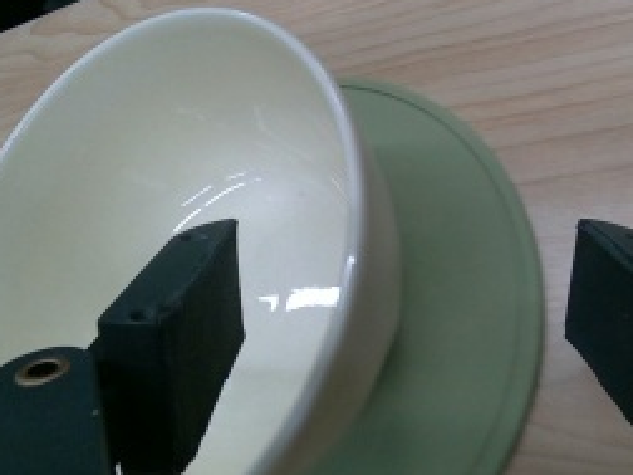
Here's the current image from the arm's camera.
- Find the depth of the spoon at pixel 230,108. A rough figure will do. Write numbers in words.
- spoon not visible
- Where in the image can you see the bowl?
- 141,209
